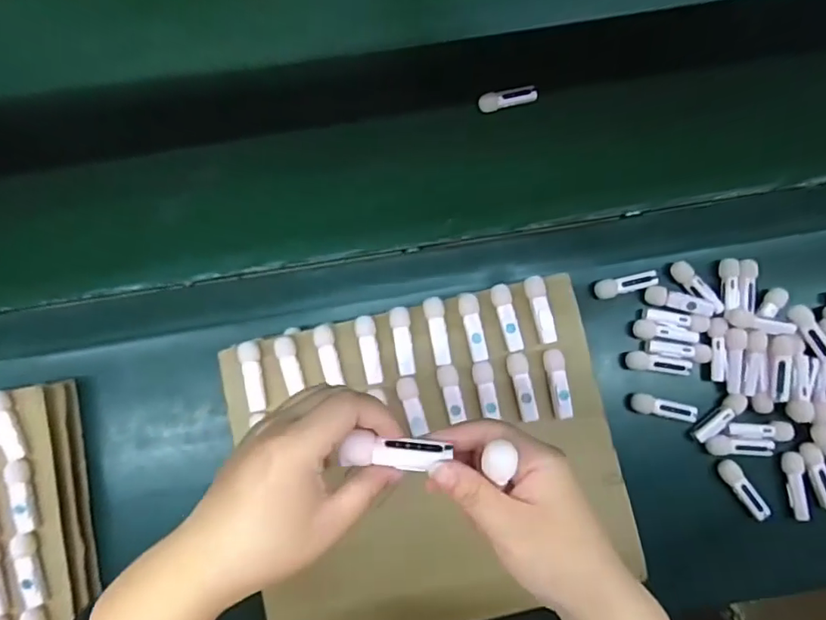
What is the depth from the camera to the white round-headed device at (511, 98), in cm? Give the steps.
Opposite edges: (477, 106), (537, 90)
Actual span across the view ≈ 6.9 cm
Span in the image = √((537 - 477)² + (106 - 90)²) = 62 px
Focal length ≈ 540 px
Distance from the camera = focal length · actual span / span in the image = 540 · 6.9 / 62 = 60.1 cm
